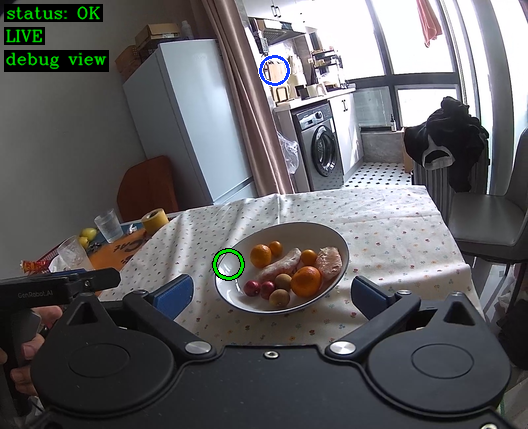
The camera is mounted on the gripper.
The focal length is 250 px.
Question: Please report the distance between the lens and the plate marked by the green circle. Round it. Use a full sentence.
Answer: The z-distance from the camera to the plate marked by the green circle is 41 centimetres.

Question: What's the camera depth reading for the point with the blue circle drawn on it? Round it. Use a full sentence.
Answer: In this image, the depth of the point with the blue circle drawn on it is roughly 158 centimetres.

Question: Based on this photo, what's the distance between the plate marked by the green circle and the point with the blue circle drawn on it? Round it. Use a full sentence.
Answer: A string stretched from the plate marked by the green circle to the point with the blue circle drawn on it would measure 165 centimetres.

